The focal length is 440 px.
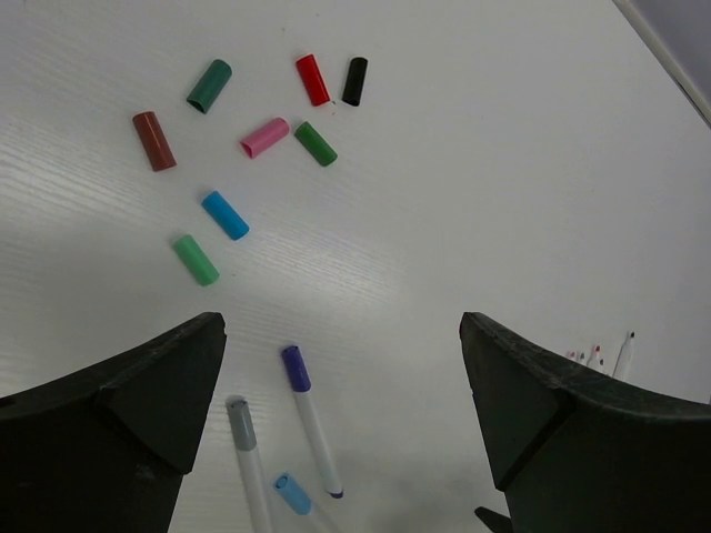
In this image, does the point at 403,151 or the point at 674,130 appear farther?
the point at 674,130

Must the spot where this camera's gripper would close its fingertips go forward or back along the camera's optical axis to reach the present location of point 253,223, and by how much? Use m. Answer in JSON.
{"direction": "forward", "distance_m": 0.125}

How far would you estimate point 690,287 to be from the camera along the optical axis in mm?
613

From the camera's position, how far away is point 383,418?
343 mm

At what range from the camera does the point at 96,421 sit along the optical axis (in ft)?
0.254

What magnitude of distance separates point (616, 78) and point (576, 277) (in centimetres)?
22.5

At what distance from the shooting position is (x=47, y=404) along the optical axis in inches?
2.84

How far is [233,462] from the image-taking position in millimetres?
281

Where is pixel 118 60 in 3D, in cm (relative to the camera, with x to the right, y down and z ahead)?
(-12.7, -11.3, 22.8)

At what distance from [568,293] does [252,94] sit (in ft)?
1.212

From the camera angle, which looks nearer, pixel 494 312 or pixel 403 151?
pixel 403 151

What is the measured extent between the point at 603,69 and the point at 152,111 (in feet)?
1.494

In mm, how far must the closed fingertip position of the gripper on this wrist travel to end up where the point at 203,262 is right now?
137

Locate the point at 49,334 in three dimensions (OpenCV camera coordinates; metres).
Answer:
(-0.160, 0.032, 0.223)

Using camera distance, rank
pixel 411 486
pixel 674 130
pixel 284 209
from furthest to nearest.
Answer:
pixel 674 130, pixel 411 486, pixel 284 209

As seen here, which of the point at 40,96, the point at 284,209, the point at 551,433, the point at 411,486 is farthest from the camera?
the point at 411,486

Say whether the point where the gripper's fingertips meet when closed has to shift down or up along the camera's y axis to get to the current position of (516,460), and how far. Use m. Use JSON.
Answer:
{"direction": "down", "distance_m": 0.027}

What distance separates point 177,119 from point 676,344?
2.242ft

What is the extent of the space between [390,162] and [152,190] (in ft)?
0.544

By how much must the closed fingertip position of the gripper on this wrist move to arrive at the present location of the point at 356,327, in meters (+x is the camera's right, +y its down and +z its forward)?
(0.004, 0.024, 0.172)

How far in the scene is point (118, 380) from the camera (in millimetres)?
88

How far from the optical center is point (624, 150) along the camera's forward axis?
494mm

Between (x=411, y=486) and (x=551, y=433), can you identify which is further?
(x=411, y=486)

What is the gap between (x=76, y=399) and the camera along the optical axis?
0.076 m

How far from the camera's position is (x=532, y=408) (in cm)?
8.9

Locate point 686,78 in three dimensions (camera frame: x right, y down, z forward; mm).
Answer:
(427, -254, 561)

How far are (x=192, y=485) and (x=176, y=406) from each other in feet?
0.639
